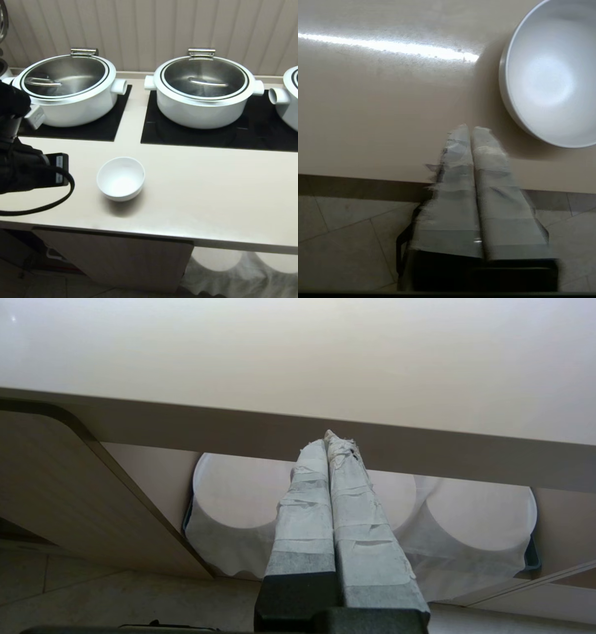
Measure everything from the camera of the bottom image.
Question: Say the depth of the cabinet at (x=56, y=483).
a: 31.9 cm
b: 49.1 cm
Answer: b

Question: Say the depth of point (x=515, y=509).
a: 38.0 cm
b: 67.1 cm
c: 12.2 cm
d: 21.6 cm
Answer: b

Question: Say the depth of point (x=547, y=306).
a: 148.7 cm
b: 38.6 cm
c: 60.5 cm
d: 94.9 cm
Answer: b

Question: Say the depth of point (x=391, y=449).
a: 53.1 cm
b: 32.2 cm
Answer: b

